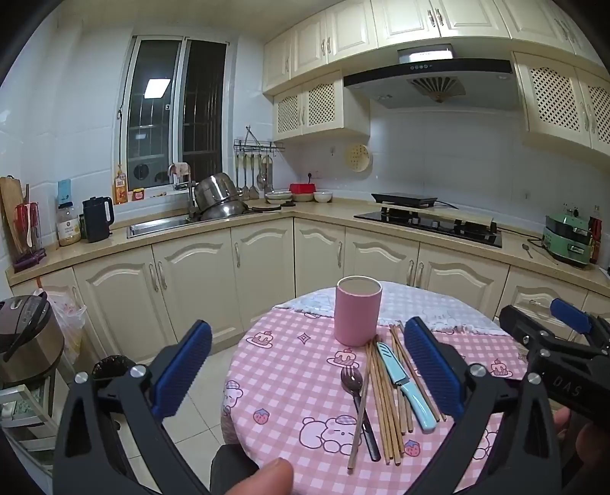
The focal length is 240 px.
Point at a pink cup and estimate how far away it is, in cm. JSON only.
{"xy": [352, 327], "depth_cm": 39.1}
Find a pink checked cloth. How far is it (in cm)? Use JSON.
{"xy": [286, 406], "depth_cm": 27.6}
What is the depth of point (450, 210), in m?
1.07
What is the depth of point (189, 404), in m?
0.89
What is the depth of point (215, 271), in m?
1.18
